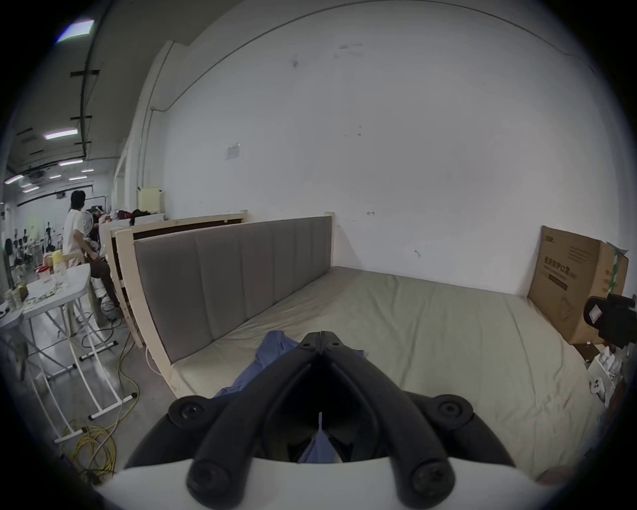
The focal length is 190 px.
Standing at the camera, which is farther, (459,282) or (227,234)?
(459,282)

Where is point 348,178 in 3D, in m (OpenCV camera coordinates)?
(0.205, -0.534, 1.216)

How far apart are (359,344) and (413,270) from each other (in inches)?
31.19

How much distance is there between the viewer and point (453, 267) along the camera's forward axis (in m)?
1.019

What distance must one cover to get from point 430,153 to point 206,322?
1416mm

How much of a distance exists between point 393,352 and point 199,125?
10.356 ft

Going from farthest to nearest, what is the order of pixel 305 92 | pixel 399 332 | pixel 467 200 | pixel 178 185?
pixel 178 185
pixel 305 92
pixel 467 200
pixel 399 332

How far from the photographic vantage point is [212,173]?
1847 mm

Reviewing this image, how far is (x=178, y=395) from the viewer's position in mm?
293

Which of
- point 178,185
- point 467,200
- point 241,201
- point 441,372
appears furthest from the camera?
point 178,185

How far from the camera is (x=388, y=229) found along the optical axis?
3.856ft

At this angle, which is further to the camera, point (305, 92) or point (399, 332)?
point (305, 92)

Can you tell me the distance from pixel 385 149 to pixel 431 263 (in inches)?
31.51

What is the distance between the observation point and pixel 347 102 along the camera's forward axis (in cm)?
107.2

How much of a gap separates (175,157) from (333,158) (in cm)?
291.7

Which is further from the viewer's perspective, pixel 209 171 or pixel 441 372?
pixel 209 171

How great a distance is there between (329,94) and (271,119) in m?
0.573

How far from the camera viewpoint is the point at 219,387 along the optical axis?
0.356 meters

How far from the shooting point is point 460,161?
0.856 meters

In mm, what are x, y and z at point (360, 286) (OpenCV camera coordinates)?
(229, 167, 1022)

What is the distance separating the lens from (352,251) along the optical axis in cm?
131.9

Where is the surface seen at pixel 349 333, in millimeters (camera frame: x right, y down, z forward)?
(105, 269, 616)

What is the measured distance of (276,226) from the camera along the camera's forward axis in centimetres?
76.3
